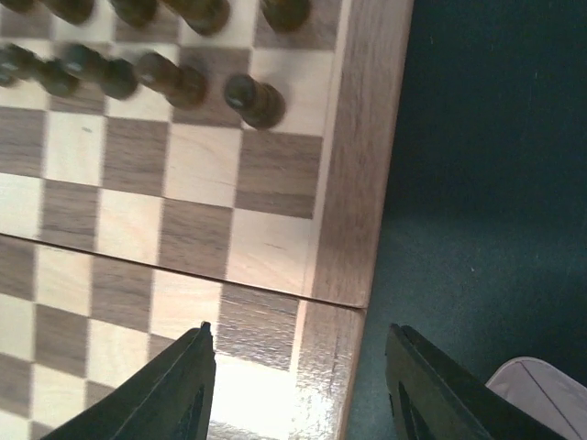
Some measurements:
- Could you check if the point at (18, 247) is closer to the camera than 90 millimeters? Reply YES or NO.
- NO
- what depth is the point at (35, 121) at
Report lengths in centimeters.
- Approximately 15.5 centimeters.
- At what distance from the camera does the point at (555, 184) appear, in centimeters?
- Maybe 13.1 centimeters.
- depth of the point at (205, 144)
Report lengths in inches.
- That's 5.4 inches.
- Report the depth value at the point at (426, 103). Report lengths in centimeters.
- About 14.0 centimeters.
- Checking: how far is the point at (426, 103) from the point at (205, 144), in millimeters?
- Looks like 87 millimeters.
